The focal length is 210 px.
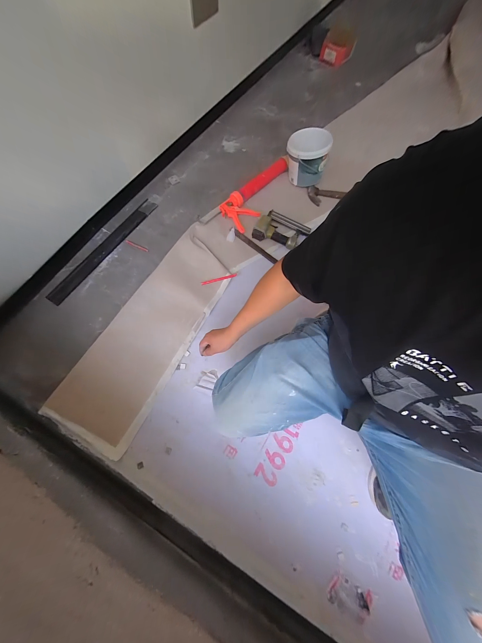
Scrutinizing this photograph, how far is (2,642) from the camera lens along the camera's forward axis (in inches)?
11.99

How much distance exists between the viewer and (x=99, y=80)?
90.6 centimetres

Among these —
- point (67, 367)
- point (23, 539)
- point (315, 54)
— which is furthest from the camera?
point (315, 54)

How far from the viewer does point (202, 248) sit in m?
0.916

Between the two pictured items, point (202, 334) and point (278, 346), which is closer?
point (278, 346)

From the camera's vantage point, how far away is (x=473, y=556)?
1.032 ft

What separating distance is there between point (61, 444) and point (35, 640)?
1.526 feet

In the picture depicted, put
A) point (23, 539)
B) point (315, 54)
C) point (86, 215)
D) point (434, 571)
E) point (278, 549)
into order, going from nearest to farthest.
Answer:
point (434, 571) → point (23, 539) → point (278, 549) → point (86, 215) → point (315, 54)

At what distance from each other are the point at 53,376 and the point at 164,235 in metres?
0.695

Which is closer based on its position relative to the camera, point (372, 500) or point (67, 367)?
point (372, 500)

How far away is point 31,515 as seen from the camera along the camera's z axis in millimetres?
467

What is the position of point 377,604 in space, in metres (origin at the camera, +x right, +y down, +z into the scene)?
(0.383, 0.795, 0.597)

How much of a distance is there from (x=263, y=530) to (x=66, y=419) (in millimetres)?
716

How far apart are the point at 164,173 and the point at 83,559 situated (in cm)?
135.0

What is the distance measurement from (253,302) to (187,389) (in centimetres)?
44.2

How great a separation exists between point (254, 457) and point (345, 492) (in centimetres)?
31.1

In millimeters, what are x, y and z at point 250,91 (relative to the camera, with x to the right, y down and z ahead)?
(52, -1345, 1239)

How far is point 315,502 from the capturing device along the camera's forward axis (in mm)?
678

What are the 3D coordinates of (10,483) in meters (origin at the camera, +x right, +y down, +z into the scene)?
(-0.548, 0.384, 0.503)

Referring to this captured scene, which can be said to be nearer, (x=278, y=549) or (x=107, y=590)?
(x=107, y=590)

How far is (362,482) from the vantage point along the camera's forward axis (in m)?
0.694

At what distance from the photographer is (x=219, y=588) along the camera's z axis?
57.2cm

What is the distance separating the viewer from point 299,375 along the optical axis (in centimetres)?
47.6
